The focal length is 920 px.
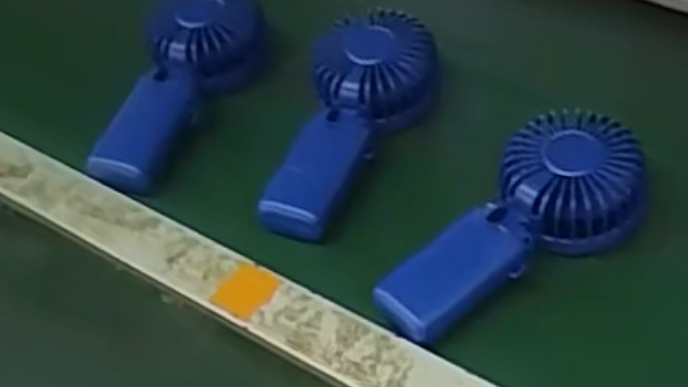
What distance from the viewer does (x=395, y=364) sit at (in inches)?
19.16

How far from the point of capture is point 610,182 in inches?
20.33

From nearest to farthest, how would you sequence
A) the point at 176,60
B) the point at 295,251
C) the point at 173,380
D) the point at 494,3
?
the point at 173,380
the point at 295,251
the point at 176,60
the point at 494,3

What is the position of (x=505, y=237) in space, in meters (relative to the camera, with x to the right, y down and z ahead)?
(0.091, 0.025, 0.513)

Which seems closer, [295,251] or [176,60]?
[295,251]

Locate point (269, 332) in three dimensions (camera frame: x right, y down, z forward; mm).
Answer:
(-41, 77, 510)

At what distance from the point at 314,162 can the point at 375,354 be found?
5.45 inches

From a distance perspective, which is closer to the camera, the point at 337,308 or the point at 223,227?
the point at 337,308

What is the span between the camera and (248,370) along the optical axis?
1.631 ft

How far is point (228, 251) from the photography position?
0.555 metres

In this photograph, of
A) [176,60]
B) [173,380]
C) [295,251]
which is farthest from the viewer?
[176,60]

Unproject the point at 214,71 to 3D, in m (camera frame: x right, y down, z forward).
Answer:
(-0.089, -0.085, 0.652)

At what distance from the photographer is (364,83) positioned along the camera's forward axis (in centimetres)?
60.1

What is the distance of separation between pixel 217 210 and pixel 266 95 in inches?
4.18

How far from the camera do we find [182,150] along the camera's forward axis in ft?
2.051

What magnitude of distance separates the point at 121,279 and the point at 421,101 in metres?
0.222

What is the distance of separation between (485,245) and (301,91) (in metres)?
0.206

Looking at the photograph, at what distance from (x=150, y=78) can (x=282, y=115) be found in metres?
0.094

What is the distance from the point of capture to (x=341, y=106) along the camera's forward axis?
60.8 centimetres

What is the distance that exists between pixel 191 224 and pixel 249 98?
0.386 ft

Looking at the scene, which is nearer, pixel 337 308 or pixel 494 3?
pixel 337 308

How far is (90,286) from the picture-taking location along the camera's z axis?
1.817ft

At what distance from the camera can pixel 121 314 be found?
0.539 metres
